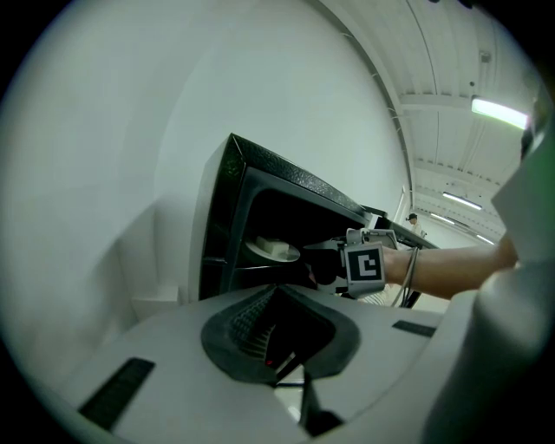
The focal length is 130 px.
What's the camera depth reading for pixel <185, 114> in centimetres? Tell me briefly.
Estimated at 34.5 cm.
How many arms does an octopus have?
Eight arms
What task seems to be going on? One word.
Microwaving
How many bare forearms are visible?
Just one
What's the distance between pixel <185, 114> and the white dish located at <273, 251> in centimetres? Tell me briefly.
My estimate is 57.8 cm.
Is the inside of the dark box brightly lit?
No, it's dim
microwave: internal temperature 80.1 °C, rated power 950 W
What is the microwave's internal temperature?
80.1 °C
